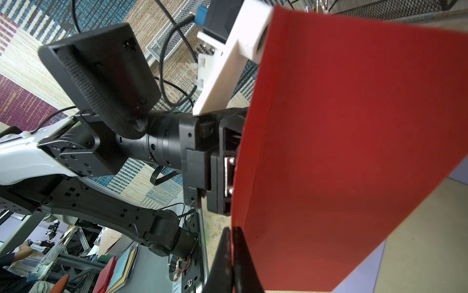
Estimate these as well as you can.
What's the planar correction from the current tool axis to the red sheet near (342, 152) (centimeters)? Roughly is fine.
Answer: It's 5 centimeters to the right and 5 centimeters up.
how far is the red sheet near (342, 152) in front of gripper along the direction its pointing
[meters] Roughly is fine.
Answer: About 0.01 meters, forward only.
